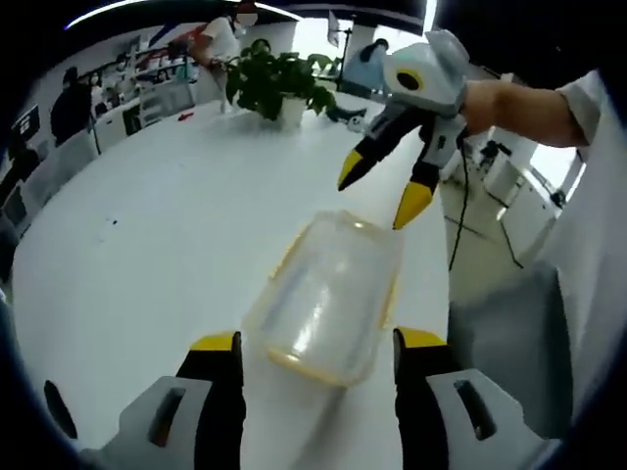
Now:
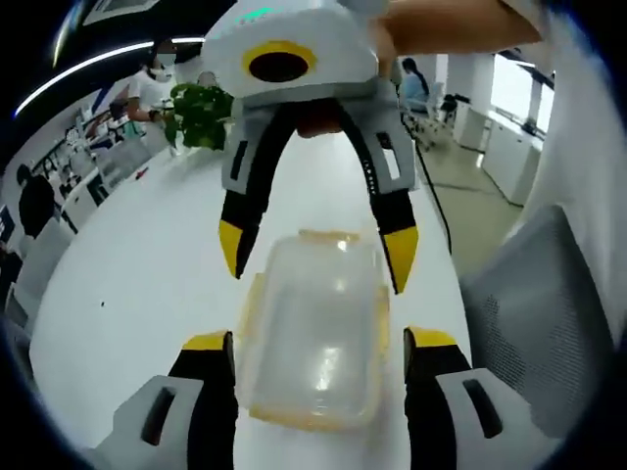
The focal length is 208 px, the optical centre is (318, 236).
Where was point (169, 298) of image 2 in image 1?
[197, 232]
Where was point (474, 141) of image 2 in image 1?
[502, 193]
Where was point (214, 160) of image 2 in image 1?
[260, 127]
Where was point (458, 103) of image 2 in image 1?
[499, 152]
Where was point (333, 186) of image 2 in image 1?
[370, 186]
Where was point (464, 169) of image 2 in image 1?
[484, 216]
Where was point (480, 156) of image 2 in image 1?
[503, 209]
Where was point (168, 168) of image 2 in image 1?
[212, 120]
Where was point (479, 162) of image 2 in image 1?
[500, 214]
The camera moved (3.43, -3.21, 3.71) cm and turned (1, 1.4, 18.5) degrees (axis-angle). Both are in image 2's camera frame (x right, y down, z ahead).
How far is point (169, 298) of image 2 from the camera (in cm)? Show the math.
Match in image 1: (197, 232)
Lens distortion: too large to triangulate
Depth by eye ≈ 23.9 cm
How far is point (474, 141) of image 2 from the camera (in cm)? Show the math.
Match in image 1: (502, 193)
Lens distortion: too large to triangulate
Depth by eye ≈ 239.2 cm
